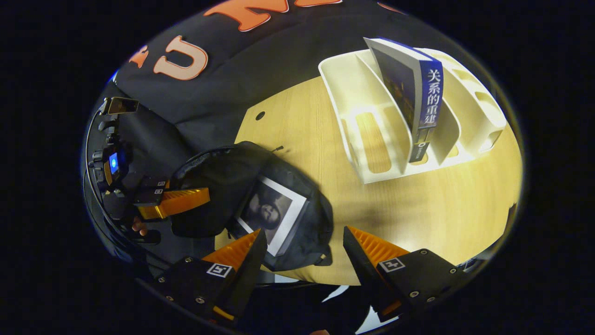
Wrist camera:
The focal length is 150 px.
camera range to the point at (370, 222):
235 mm
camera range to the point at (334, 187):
307 mm
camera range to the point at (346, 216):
267 mm
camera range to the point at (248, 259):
86 mm
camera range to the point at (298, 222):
280 mm
